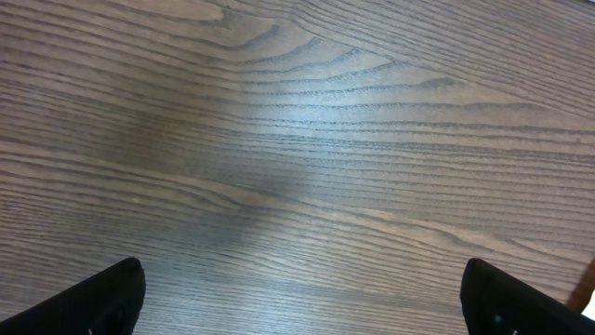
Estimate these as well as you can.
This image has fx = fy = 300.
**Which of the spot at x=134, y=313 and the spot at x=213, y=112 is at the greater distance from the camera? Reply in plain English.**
The spot at x=213, y=112 is the more distant one.

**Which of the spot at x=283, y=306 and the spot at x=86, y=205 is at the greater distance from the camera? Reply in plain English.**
The spot at x=283, y=306 is the more distant one.

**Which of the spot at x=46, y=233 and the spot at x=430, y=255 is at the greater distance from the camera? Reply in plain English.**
The spot at x=430, y=255 is the more distant one.

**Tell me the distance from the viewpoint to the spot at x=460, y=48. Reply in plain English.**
I'd say 9.5 inches.

